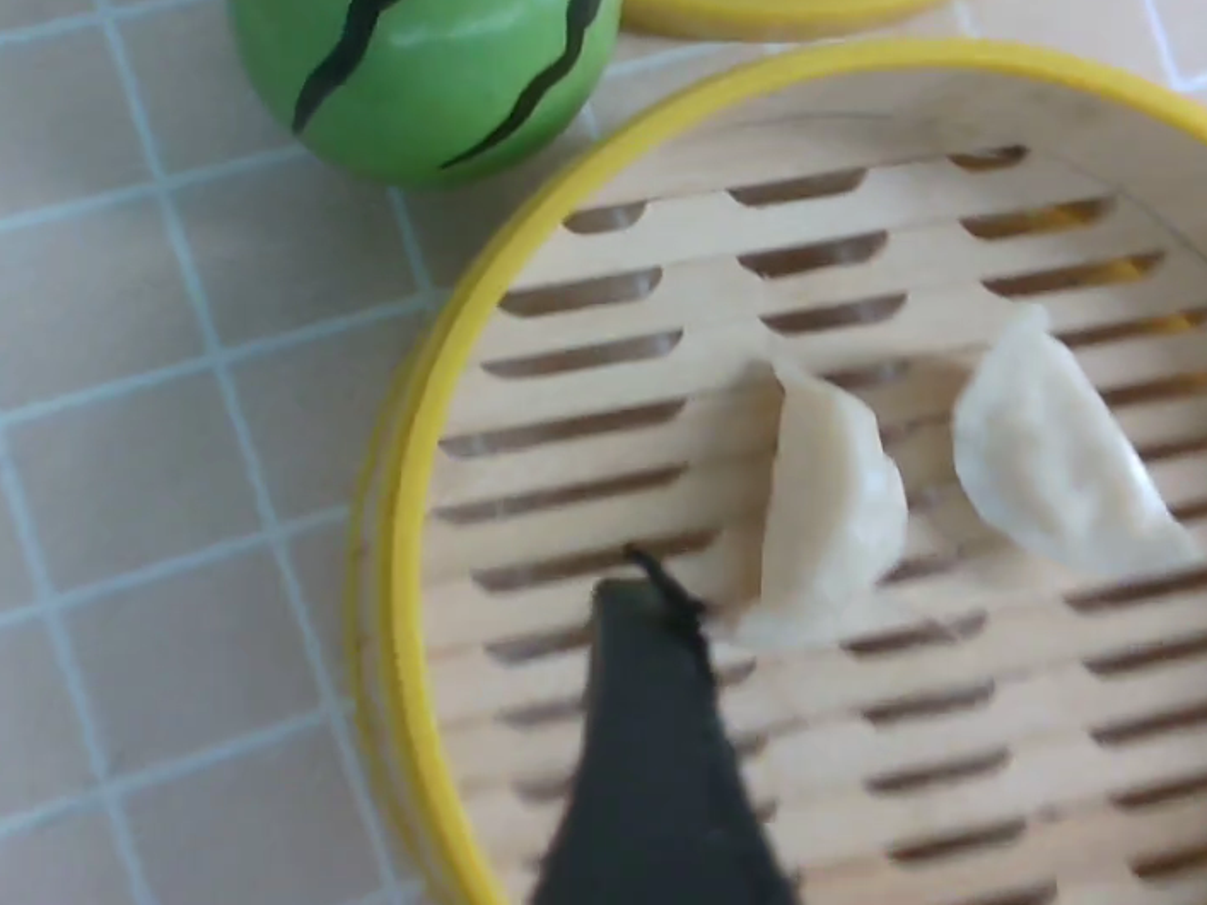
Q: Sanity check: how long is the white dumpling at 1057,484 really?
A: 4.8 centimetres.
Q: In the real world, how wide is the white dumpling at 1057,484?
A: 2.9 centimetres.
